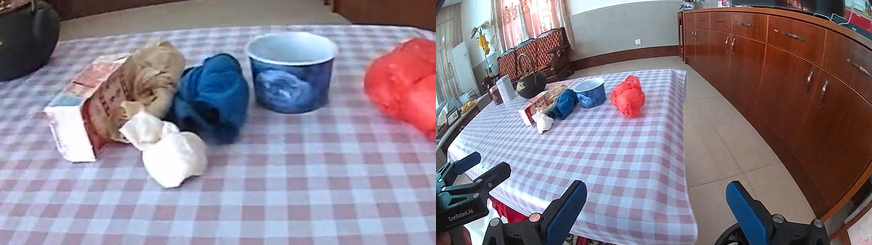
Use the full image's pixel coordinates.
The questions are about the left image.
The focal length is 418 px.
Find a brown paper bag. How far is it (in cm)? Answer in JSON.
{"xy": [143, 88], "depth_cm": 36.9}
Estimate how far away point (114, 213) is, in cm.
26.5
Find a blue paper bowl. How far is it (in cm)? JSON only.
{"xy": [291, 72], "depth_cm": 33.8}
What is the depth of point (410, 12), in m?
1.52
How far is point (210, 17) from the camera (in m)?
2.19
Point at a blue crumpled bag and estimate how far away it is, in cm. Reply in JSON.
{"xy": [215, 96], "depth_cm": 32.8}
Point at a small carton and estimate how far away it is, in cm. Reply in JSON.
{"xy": [75, 123], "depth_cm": 29.4}
